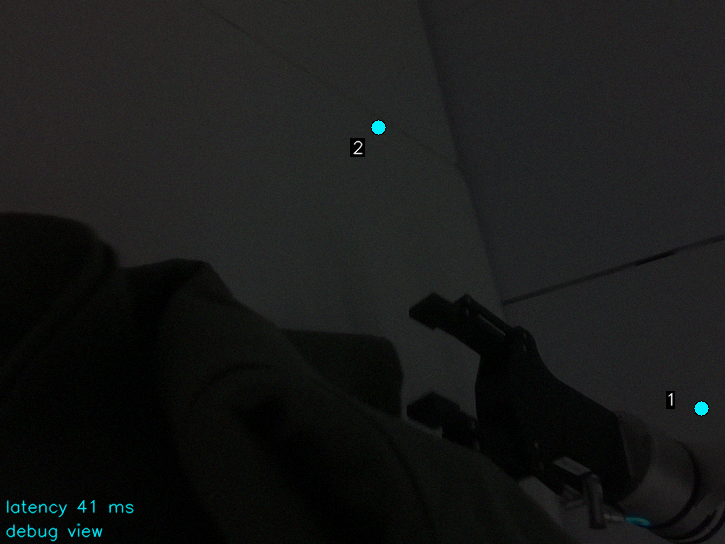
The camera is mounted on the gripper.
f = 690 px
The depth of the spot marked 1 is 27.9 in.
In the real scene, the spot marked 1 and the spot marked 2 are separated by 17.1 in, point to point.
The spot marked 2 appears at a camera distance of 25.6 in.
